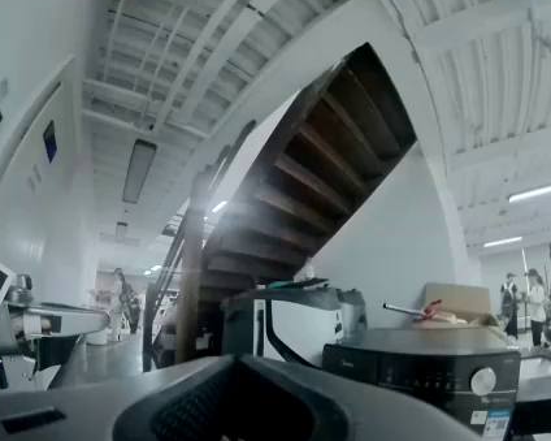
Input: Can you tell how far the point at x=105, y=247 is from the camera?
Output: 13ft
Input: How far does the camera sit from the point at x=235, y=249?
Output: 6ft
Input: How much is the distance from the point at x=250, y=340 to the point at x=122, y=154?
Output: 8ft
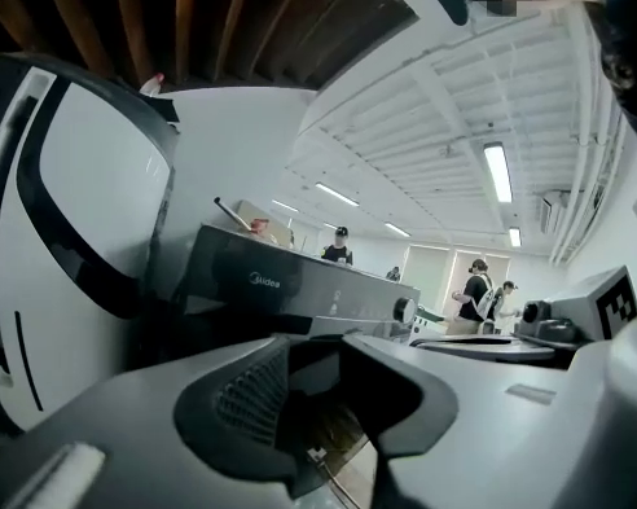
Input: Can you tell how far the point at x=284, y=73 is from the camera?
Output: 5ft
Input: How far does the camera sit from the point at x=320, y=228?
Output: 20ft
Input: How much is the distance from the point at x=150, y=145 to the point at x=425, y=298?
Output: 22ft
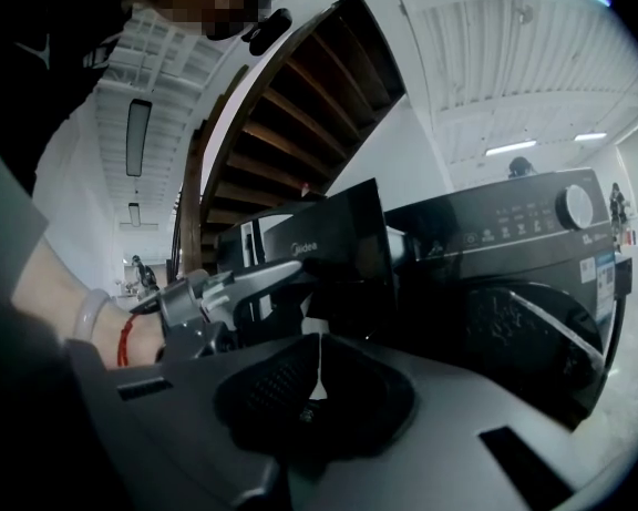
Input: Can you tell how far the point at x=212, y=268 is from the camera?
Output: 6ft
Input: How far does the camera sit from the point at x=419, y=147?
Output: 5ft
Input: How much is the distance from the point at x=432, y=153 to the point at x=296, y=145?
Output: 5ft
